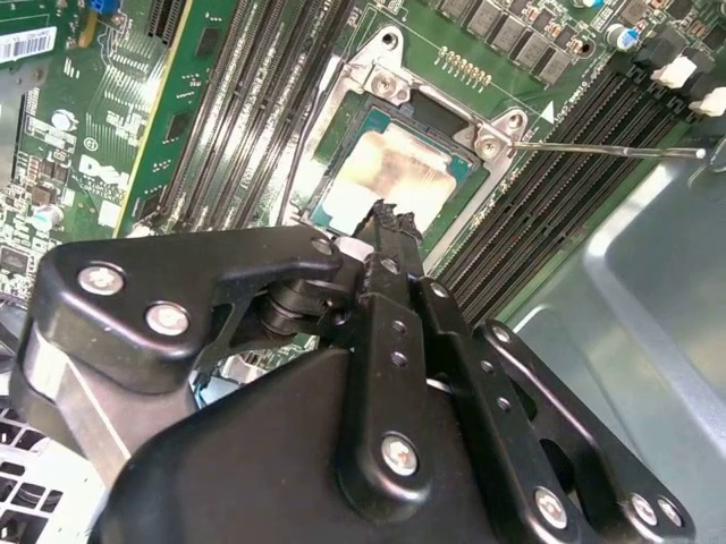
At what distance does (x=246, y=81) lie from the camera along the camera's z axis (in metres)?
0.158

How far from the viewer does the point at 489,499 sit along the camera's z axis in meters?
0.070

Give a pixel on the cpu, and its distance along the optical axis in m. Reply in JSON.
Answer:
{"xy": [397, 170], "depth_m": 0.173}

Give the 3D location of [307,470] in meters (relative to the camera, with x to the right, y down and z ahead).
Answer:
(-0.007, 0.027, 0.061)

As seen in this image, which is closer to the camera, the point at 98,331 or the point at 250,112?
the point at 98,331

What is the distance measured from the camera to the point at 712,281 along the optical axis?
0.483ft

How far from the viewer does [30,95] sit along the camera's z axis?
0.162 meters

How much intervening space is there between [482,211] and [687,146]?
82mm

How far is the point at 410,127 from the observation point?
0.548ft

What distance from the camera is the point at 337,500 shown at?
2.33 inches

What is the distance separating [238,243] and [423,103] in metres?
0.099

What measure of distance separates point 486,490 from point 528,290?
0.156 m

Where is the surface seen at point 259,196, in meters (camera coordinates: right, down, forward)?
(-0.042, -0.030, 0.184)

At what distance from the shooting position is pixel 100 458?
0.064 metres

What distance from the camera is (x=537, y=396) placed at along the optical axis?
106 mm

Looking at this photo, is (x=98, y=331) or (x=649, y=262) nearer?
(x=98, y=331)

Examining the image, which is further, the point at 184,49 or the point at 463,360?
the point at 184,49

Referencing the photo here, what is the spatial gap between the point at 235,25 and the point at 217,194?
0.063 metres
